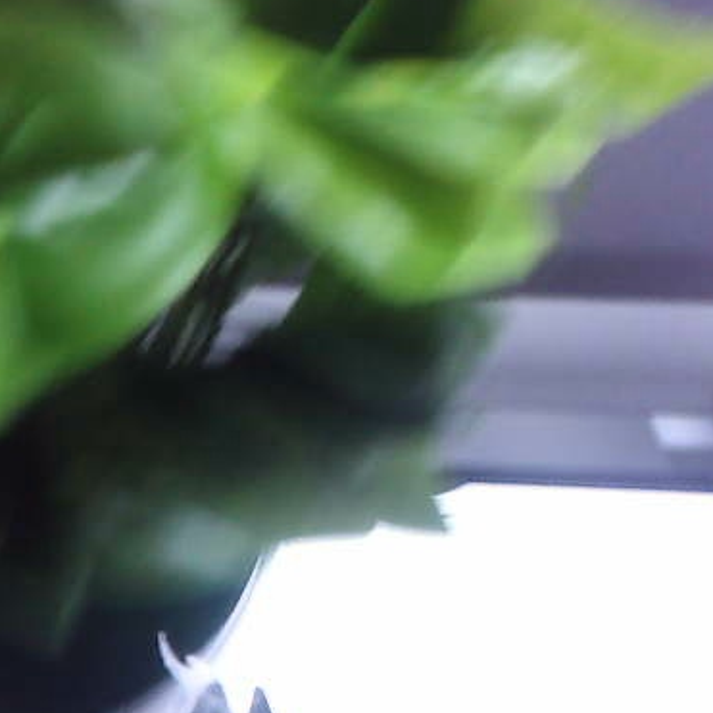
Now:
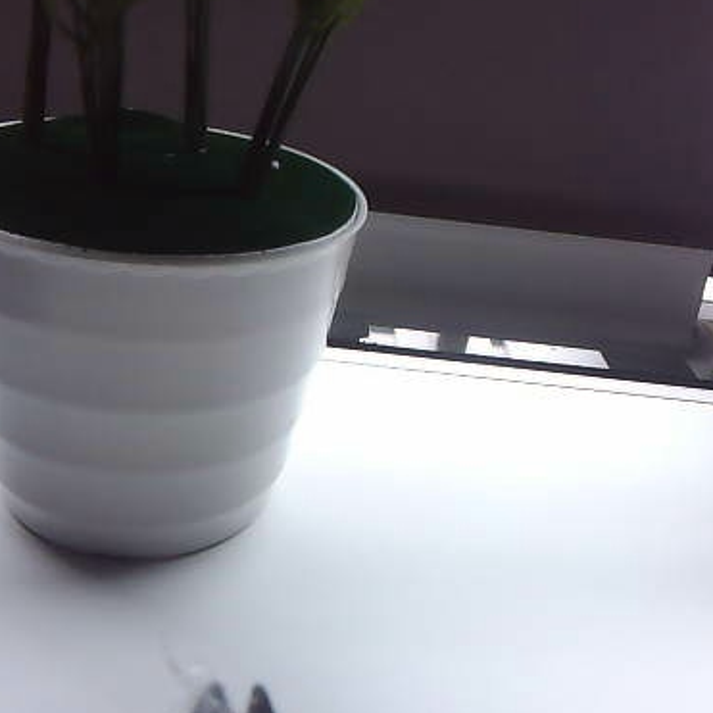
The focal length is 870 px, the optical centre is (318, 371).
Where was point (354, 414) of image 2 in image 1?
[312, 597]
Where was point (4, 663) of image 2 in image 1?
out of view
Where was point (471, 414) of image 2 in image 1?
[447, 578]
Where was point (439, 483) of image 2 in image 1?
out of view
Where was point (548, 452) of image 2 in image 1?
[533, 638]
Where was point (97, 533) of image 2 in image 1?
out of view
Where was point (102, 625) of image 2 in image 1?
out of view
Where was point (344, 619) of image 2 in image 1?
out of view
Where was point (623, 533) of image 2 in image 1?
out of view
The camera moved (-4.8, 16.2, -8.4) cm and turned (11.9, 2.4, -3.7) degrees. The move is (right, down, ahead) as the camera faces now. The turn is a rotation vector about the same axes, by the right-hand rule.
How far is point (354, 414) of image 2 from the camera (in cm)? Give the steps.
Same point in image 1: (312, 597)
Lens distortion: small
Without the rotation = (312, 597) rotated by (-11.9, -2.4, 3.7) degrees = (251, 802)
Disparity in y = 802 - 414 = 388 px
Pixels from centre = 802 - 371 = 431 px
Depth = (focal length * move down - pixels from centre * move ahead) / disparity = (870 * 16.2 - 431 * (-8.4)) / 388 = (14094 - (-3620.4)) / 388 = 17714.4 / 388 = 45.7 cm
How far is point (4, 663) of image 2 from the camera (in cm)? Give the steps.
Same point in image 1: out of view, so can't triangulate
Depth by eye ≈ 29.2 cm
